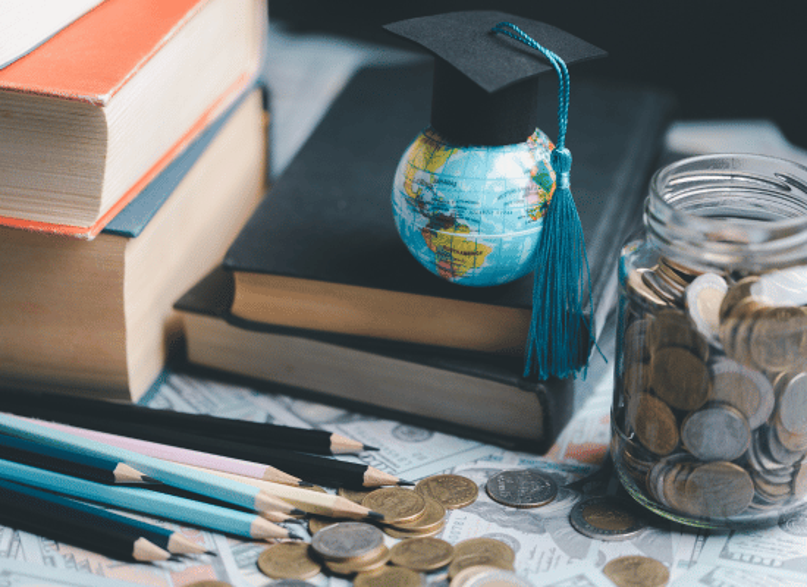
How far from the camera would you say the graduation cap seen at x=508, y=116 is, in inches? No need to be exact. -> approximately 18 inches
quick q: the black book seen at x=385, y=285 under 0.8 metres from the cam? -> yes
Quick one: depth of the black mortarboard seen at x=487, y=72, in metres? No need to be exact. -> approximately 0.44 metres
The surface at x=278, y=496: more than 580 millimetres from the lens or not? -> no
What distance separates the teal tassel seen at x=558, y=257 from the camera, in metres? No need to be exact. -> approximately 0.47 metres
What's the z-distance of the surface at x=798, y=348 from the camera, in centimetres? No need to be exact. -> approximately 42 centimetres
